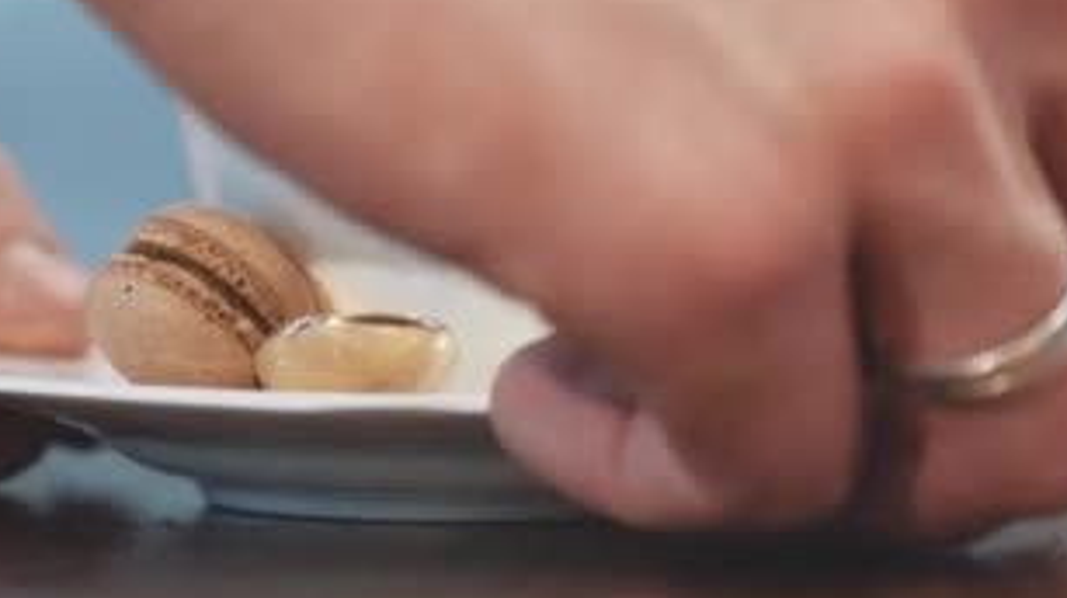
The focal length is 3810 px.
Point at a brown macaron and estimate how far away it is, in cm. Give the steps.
Position in the image: (196, 297)
Opposite edges: (88, 325), (307, 272)
Size in the image = sqrt((307 - 88)^2 + (325 - 272)^2) = 225 px
Real size ≈ 3.3 cm
Distance = focal length * real size / size in the image = 3810 * 3.3 / 225 = 55.9 cm
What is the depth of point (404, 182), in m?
0.44
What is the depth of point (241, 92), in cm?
44.3
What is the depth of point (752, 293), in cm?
43.9
